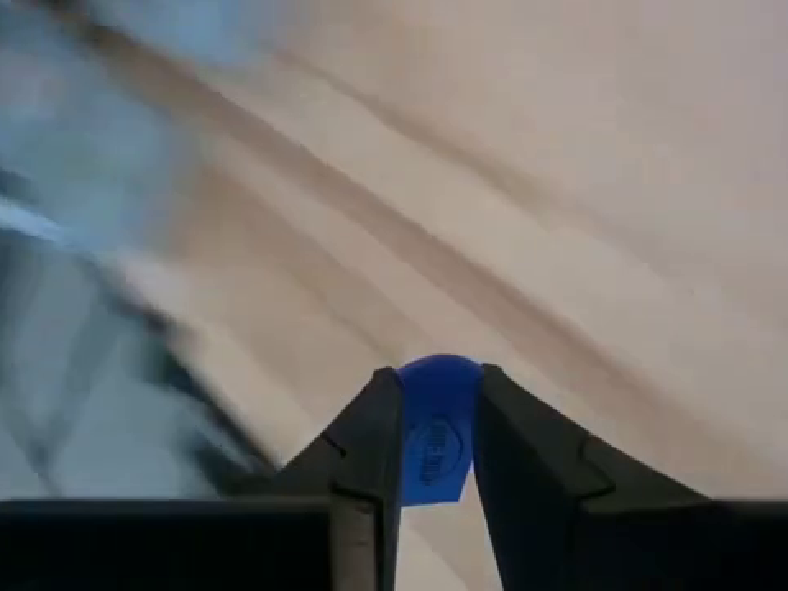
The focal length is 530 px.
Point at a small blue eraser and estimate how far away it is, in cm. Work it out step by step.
Position in the image: (434, 430)
Endpoints: (439, 355), (443, 502)
Span in pixels = √((443 − 439)² + (502 − 355)²) = 147 px
True span ≈ 2.9 cm
Depth = focal length × true span ÷ span in pixels = 530 × 2.9 ÷ 147 = 10.5 cm
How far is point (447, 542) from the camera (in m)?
0.277
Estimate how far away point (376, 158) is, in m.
0.309
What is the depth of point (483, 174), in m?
0.272
